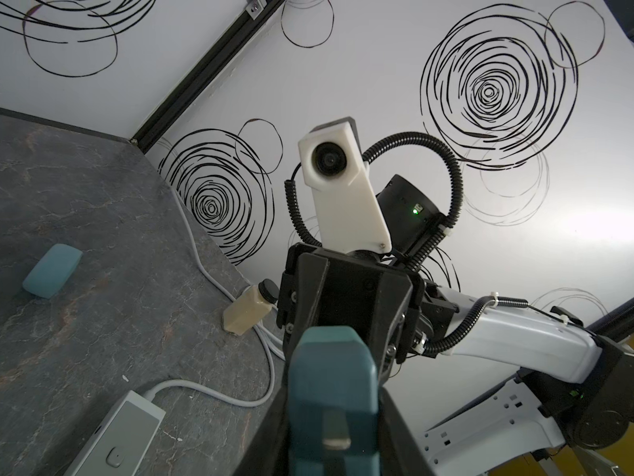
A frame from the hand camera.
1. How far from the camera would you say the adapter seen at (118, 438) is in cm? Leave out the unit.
24.1
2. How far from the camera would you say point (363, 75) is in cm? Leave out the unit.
59.6
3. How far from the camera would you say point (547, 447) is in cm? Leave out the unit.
31.7
